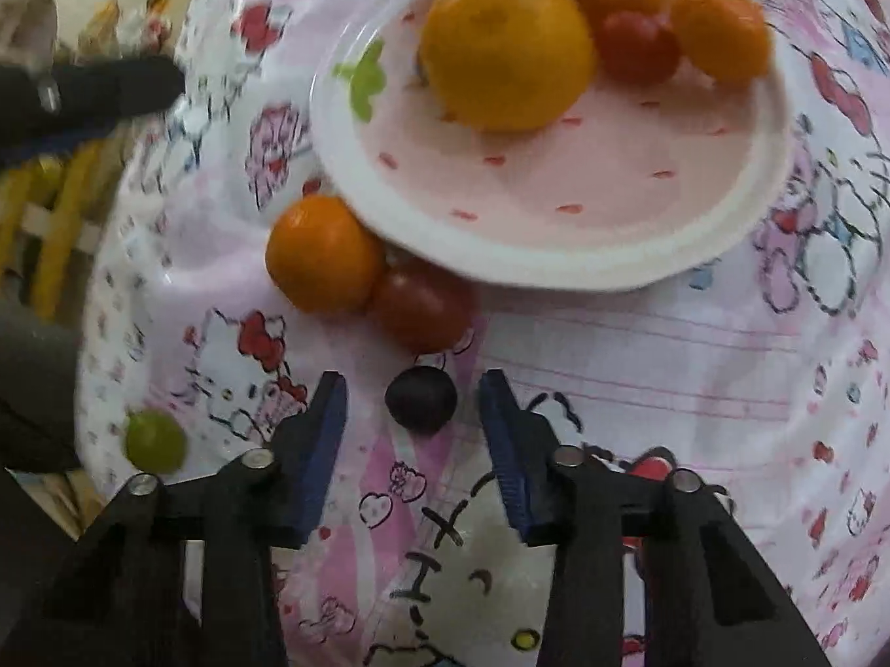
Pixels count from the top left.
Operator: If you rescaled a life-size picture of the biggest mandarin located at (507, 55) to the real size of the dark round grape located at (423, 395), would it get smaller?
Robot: yes
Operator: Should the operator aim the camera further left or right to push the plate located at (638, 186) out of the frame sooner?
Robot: left
